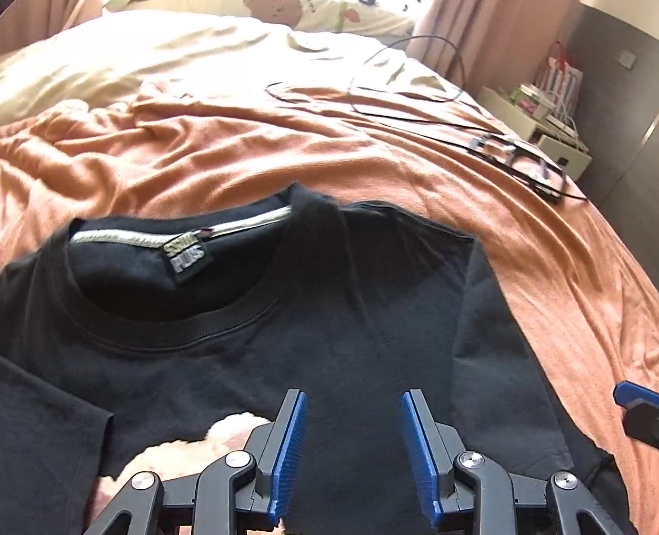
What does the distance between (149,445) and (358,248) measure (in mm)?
187

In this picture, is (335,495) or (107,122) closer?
(335,495)

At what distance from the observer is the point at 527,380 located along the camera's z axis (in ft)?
0.614

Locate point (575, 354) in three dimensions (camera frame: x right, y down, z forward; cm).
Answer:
(21.8, 7.0, 21.9)

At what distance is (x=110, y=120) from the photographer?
31.2cm

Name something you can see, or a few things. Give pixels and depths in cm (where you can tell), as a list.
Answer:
- cream sheet [138, 58]
- small white cabinet [553, 132]: 90.3 cm

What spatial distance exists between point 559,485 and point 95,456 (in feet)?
0.674

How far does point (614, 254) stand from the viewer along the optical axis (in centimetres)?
30.2

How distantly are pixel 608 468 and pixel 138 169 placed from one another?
0.448m

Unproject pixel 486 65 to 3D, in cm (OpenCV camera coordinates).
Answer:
(57.3, -81.0, 97.1)

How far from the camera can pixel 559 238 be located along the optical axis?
29.3 centimetres

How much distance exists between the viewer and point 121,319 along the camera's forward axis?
170 mm

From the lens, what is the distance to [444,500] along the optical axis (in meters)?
0.059

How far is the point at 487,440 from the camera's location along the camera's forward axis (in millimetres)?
157

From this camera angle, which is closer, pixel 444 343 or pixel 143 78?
pixel 444 343

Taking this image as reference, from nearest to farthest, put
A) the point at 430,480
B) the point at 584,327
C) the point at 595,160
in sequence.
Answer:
the point at 430,480 < the point at 584,327 < the point at 595,160

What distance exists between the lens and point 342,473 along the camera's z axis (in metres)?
0.143

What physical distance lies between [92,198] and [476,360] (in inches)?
12.68
